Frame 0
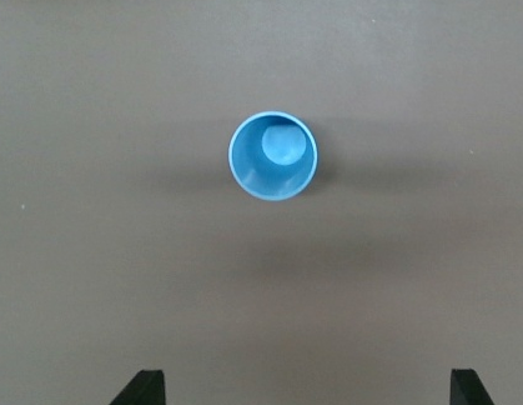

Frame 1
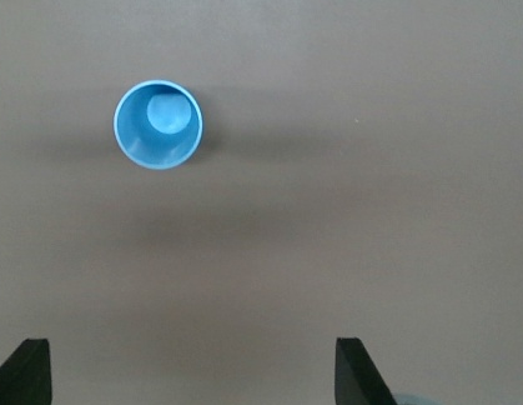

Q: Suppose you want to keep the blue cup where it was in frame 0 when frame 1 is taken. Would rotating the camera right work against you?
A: Yes
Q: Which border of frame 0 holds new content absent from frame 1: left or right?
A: Left
